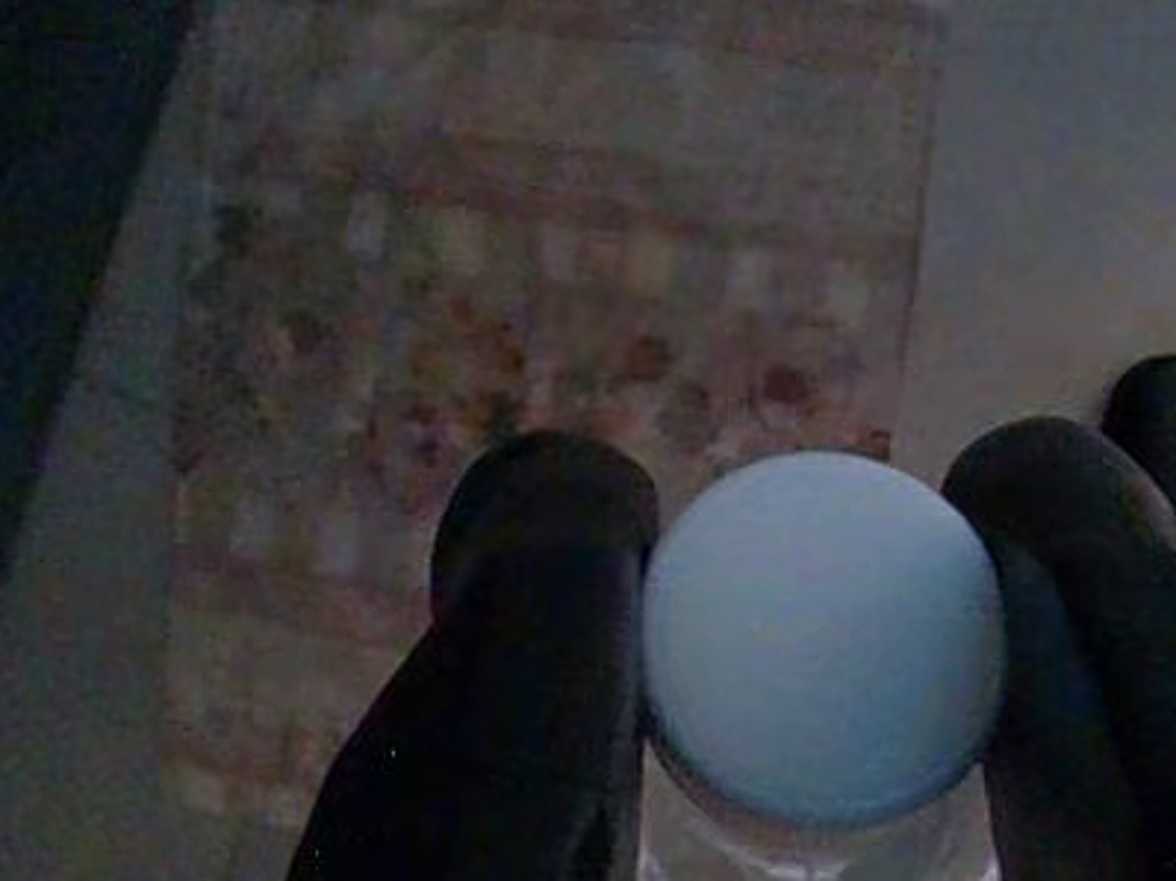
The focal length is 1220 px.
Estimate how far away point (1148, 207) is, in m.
0.61
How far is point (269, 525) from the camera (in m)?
0.69
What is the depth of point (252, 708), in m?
0.71
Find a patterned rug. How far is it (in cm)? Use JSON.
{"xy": [570, 45], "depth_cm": 64.4}
